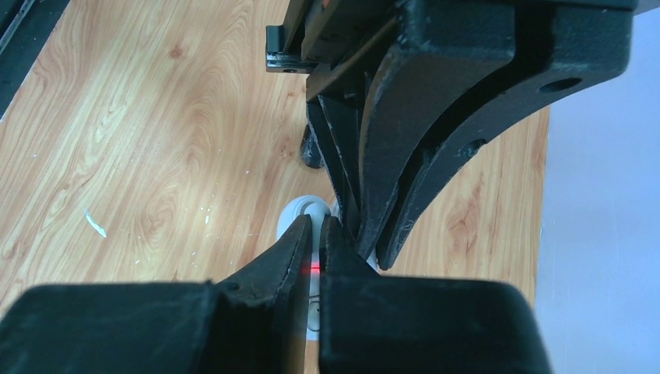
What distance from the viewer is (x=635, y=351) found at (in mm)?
382

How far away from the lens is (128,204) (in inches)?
13.57

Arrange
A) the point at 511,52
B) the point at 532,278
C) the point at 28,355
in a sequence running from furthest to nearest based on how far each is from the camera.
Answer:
the point at 532,278 → the point at 511,52 → the point at 28,355

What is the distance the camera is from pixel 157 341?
31 mm

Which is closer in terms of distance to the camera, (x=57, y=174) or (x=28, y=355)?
(x=28, y=355)

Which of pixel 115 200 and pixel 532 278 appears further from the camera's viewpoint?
pixel 532 278

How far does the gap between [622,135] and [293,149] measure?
1.532 feet

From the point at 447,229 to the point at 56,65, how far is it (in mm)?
507

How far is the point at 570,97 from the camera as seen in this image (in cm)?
56.9

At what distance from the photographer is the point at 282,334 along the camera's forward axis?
0.070 meters

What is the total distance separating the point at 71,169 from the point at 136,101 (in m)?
0.095

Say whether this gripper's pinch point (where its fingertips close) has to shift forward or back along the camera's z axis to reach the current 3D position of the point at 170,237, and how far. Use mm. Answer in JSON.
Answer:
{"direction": "forward", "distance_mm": 204}

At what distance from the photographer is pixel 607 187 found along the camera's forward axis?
46.6cm

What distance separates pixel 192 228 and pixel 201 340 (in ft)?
1.156

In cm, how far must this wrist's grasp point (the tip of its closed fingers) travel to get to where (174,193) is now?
26.6

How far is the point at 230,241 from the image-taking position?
1.225 feet

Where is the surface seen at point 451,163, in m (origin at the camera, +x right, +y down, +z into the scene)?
(0.039, -0.007, 0.105)

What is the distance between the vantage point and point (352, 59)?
84 millimetres

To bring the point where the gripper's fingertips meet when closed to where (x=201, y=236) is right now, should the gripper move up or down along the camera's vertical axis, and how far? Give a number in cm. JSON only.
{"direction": "down", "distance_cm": 3.8}

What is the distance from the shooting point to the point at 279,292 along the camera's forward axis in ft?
0.228

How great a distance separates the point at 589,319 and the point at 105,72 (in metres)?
0.659

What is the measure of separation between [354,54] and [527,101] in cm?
4.2

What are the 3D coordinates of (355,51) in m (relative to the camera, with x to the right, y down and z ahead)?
(0.007, -0.033, 0.082)

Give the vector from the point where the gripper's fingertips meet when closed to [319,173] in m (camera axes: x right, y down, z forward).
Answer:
(-0.003, -0.033, 0.275)

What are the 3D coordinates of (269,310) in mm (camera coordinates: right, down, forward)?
(-10, 21, 57)

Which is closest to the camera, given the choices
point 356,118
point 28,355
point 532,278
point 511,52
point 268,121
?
point 28,355
